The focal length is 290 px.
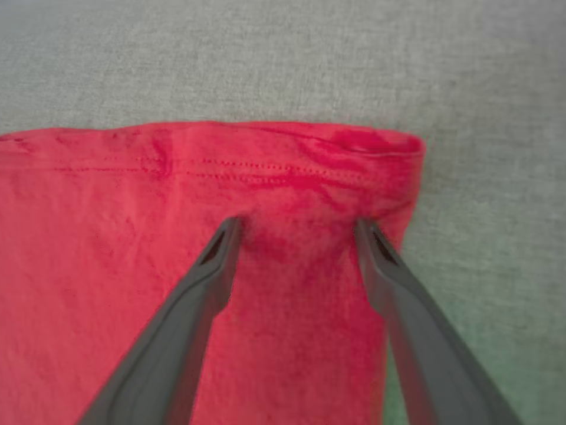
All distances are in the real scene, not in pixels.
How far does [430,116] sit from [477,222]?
0.042 m

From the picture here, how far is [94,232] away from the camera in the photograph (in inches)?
5.05

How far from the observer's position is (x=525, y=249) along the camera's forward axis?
92mm

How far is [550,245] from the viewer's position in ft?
0.296

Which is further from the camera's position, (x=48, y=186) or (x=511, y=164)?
(x=48, y=186)

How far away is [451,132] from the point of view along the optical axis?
10.2cm

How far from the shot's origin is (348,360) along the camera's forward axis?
0.100m

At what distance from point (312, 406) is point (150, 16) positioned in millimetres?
189

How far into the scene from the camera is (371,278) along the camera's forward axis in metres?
0.086

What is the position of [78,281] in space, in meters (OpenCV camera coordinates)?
(-0.091, 0.031, 0.128)

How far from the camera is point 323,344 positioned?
0.103 meters

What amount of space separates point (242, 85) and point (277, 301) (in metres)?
0.091

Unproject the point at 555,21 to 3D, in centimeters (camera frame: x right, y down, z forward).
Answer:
(10.5, -7.4, 10.1)

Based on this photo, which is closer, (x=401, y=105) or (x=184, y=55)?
(x=401, y=105)

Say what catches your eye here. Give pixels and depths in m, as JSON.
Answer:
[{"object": "stitched hem", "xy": [270, 168], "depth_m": 0.112}]

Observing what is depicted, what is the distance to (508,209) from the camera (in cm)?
9.4

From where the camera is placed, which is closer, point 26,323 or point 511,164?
point 511,164

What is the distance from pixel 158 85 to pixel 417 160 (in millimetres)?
118
